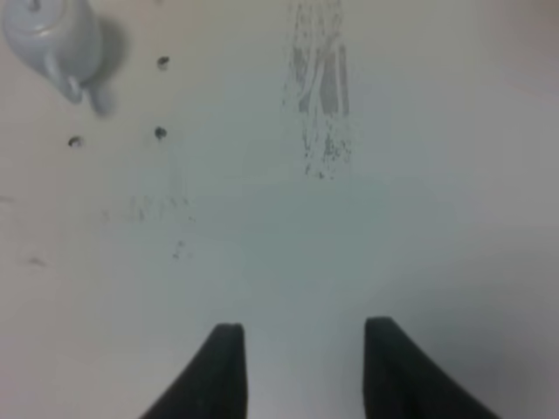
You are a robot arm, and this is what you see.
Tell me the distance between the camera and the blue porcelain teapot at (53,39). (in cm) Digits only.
39.8
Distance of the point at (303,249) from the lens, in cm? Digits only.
40.5
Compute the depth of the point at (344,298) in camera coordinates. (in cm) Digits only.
39.1
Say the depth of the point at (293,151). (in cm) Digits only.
43.2
